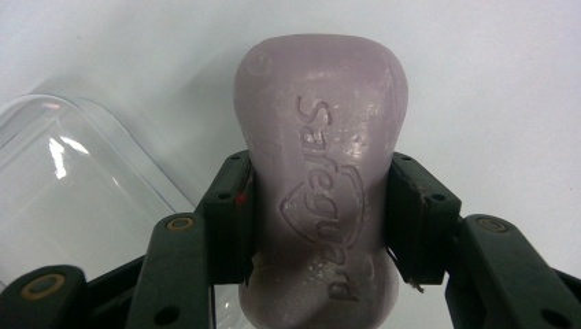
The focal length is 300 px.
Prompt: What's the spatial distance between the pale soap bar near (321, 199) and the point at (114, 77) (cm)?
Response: 12 cm

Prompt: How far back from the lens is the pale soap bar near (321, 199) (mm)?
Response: 74 mm

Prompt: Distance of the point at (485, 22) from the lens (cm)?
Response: 14 cm

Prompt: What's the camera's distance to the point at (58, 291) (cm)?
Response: 5 cm

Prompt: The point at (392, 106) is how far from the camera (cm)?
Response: 8 cm

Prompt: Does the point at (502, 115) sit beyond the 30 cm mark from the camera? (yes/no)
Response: No

